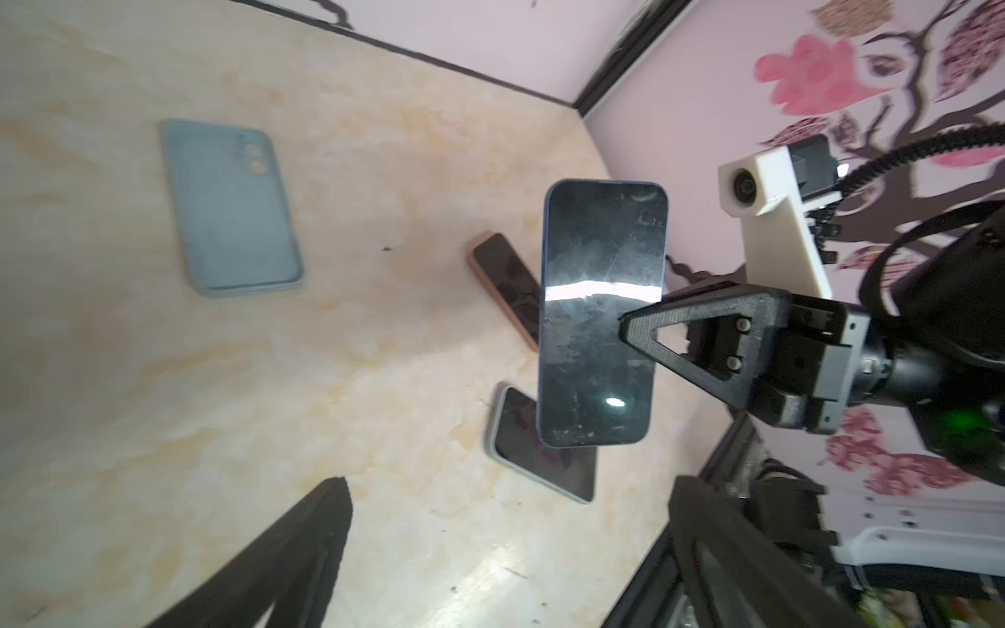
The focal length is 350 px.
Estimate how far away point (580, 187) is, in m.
0.18
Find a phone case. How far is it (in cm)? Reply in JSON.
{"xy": [233, 207], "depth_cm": 29.4}
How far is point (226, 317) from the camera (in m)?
0.26
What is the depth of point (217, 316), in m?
0.26
